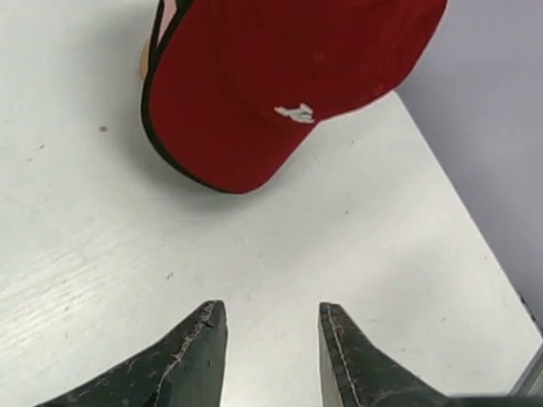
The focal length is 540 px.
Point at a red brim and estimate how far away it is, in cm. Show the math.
Location: (223, 142)
Opposite edges: (165, 44), (269, 179)
Size in pixels = √((269 - 165)² + (179 - 44)²) = 170 px
Real size ≈ 14.4 cm
Distance from the camera = focal length · real size / size in pixels = 540 · 14.4 / 170 = 45.7 cm
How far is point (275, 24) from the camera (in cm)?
33.7
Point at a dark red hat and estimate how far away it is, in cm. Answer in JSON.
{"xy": [305, 18], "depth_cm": 33.0}
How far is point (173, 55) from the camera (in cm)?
39.1
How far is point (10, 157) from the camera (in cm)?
42.1
